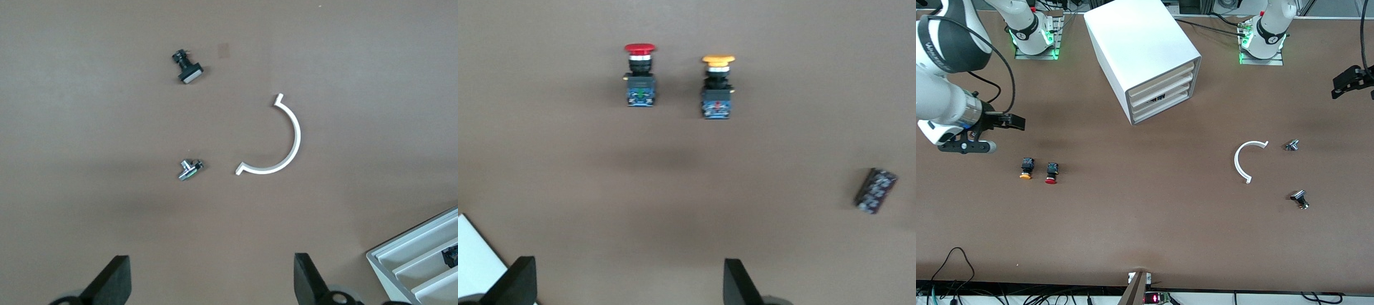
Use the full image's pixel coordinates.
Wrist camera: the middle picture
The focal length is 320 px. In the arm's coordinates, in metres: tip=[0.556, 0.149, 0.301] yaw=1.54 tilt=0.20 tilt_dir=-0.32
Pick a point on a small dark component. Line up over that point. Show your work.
Small dark component: at (874, 191)
Spot straight below the gripper: (656, 127)
Gap right in the picture ≈ 0.309 m
Gap up in the picture ≈ -0.090 m
Picture right, in the arm's axes = (cos(yaw), sin(yaw)) = (cos(1.54), sin(1.54)) = (0.031, 1.000)
Picture up, in the arm's axes = (-sin(yaw), cos(yaw)) = (-1.000, 0.031)
Move = gap right · picture right + gap up · picture up = 0.309 · (0.031, 1.000) + (-0.090) · (-1.000, 0.031) = (0.100, 0.306) m
Goal = tip + move = (0.556, 0.149) + (0.100, 0.306) = (0.656, 0.455) m
Length of the move = √(0.100² + 0.306²) = 0.322 m
Lined up before moving (within 0.02 m)? 0.322 ≥ 0.02, so no
